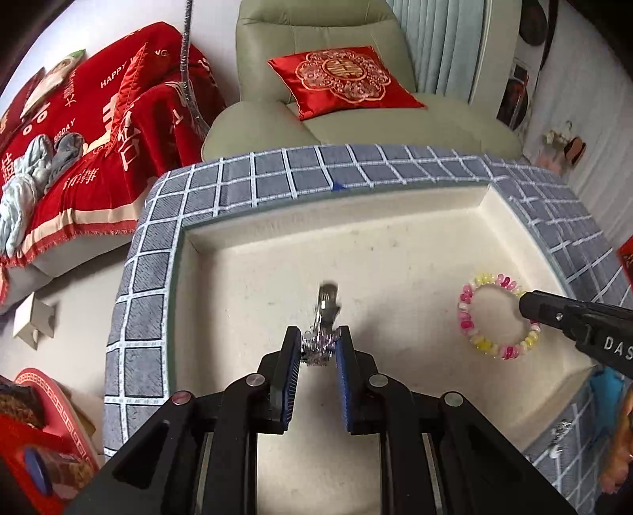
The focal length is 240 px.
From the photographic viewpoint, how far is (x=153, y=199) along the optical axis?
228 mm

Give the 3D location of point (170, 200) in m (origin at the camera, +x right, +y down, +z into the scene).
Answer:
(-0.165, -0.078, 0.227)

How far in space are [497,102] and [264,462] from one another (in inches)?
59.80

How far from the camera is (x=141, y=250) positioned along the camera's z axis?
18.5 centimetres

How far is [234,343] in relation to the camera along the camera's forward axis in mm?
145

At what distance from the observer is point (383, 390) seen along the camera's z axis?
0.070 m

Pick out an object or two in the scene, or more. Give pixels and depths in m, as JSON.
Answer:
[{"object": "counter", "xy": [150, 317], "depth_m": 0.154}, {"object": "cream tray", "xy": [237, 285], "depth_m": 0.169}, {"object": "small silver clip", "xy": [323, 341], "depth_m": 0.127}, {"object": "red cushion", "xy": [340, 79], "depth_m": 0.573}]

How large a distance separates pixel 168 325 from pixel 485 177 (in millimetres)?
380

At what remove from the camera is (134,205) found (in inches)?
21.49

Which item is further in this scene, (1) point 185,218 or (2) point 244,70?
(2) point 244,70

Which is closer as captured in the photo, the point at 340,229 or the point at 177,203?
the point at 340,229

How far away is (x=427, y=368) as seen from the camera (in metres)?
0.134

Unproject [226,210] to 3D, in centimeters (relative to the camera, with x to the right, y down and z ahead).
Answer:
(-8.9, -5.8, 21.9)

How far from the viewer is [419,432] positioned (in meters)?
0.050

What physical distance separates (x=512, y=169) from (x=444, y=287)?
0.319m

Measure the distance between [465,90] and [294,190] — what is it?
43.96 inches

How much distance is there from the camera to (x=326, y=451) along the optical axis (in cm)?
10.9

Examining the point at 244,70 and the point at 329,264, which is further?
the point at 244,70
